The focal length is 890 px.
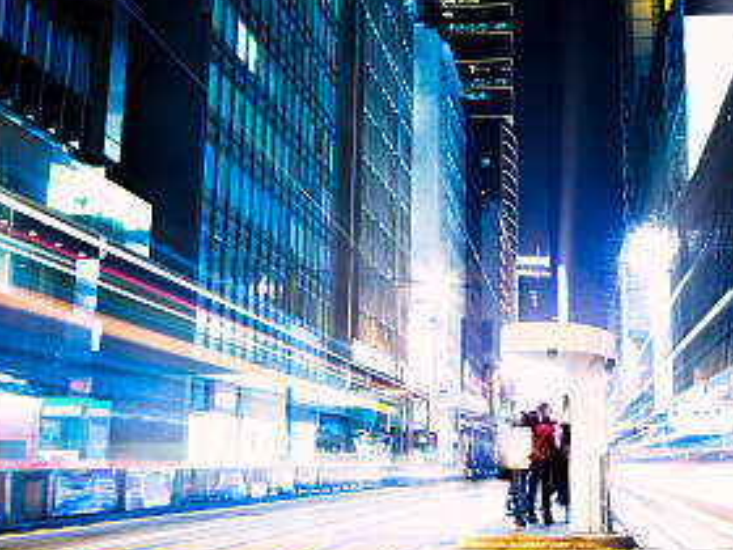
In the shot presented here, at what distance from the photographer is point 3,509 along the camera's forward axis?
18113 millimetres

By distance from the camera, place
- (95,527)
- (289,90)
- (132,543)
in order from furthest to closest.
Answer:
(289,90), (95,527), (132,543)

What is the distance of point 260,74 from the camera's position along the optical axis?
4631cm

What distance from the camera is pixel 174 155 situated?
38.9 m

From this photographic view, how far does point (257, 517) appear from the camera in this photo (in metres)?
20.1

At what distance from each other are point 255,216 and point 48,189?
1345 cm

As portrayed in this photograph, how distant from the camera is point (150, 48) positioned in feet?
131

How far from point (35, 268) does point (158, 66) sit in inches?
467

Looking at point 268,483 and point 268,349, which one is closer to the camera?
point 268,483

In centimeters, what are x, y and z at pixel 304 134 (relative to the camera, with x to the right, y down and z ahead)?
(-331, -802, 5315)

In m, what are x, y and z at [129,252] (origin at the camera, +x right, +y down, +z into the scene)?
(-8.49, -0.78, 35.05)

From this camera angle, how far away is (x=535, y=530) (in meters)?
12.7

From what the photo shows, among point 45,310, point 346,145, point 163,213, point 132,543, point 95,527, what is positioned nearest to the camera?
point 132,543

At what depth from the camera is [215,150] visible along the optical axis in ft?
132

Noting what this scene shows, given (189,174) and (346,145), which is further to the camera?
(346,145)

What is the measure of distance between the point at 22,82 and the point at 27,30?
182 cm

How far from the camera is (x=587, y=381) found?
11.9m

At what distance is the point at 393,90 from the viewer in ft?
255

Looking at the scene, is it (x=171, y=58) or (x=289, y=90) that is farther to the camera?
(x=289, y=90)

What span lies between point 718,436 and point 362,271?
30416 millimetres

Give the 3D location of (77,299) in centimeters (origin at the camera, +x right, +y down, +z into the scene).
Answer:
(-962, 89, 3274)

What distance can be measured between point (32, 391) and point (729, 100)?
51.5 meters

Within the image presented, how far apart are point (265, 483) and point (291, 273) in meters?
18.7
